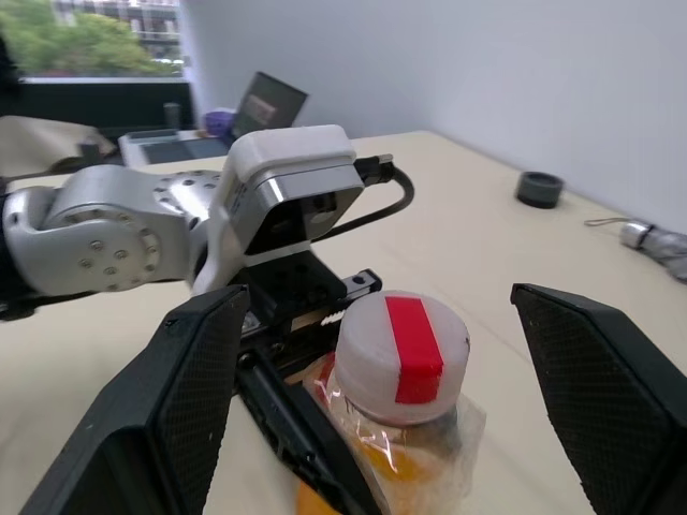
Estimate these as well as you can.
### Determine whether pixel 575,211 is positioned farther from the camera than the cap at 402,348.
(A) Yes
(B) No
A

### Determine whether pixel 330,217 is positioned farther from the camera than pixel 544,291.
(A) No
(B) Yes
B

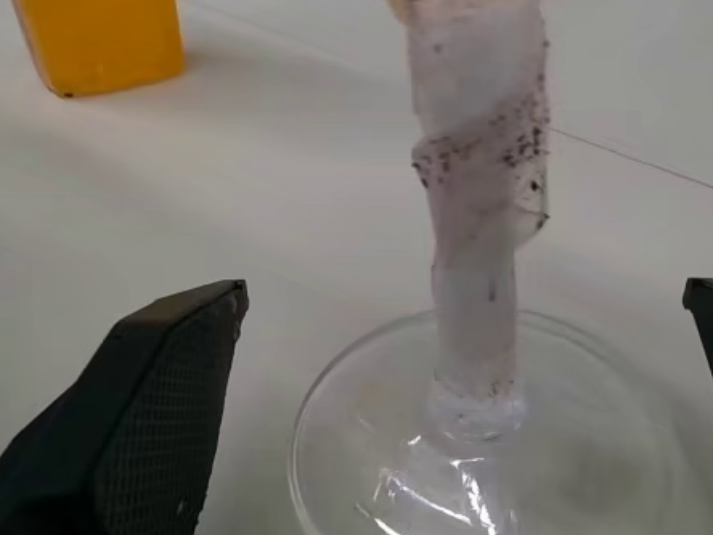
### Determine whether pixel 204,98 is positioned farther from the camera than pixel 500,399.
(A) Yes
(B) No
A

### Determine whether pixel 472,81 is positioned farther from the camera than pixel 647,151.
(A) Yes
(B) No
B

